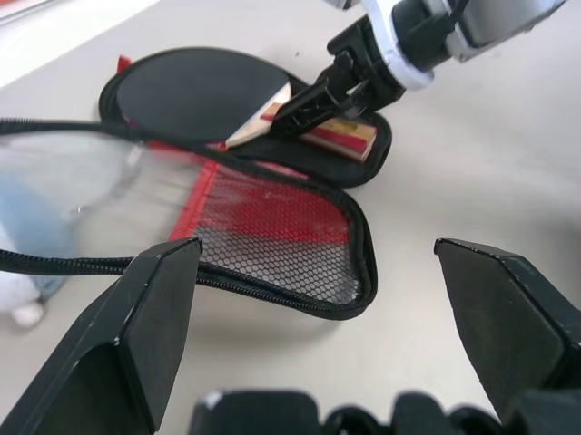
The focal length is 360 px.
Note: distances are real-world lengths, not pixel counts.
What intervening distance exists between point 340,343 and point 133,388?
0.156 m

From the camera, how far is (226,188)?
0.275 meters

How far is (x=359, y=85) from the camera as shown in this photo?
0.826 ft

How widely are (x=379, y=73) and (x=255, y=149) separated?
0.122 metres

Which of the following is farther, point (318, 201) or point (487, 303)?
point (318, 201)

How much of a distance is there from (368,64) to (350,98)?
0.091 ft

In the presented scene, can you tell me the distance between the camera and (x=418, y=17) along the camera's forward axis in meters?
0.208

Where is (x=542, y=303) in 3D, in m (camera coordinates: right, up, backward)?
(0.046, -0.015, -0.065)

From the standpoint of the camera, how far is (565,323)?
6.0 centimetres

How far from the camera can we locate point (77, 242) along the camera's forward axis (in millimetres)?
249

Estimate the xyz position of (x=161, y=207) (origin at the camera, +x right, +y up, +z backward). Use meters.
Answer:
(-0.099, 0.010, -0.276)

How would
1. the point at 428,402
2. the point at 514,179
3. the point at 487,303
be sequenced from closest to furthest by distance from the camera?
the point at 428,402, the point at 487,303, the point at 514,179

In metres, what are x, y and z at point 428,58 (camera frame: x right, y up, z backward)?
(0.085, 0.100, -0.219)

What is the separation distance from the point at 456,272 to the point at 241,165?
0.722 feet

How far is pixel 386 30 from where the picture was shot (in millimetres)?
214

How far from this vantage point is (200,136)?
1.062ft

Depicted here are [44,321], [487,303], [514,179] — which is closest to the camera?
[487,303]

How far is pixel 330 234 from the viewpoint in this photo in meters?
0.251

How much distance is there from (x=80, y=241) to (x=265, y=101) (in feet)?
0.697

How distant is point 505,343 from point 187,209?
0.221 meters

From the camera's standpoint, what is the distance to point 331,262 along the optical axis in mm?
233

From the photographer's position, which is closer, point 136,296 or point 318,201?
point 136,296

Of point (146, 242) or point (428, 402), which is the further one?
point (146, 242)
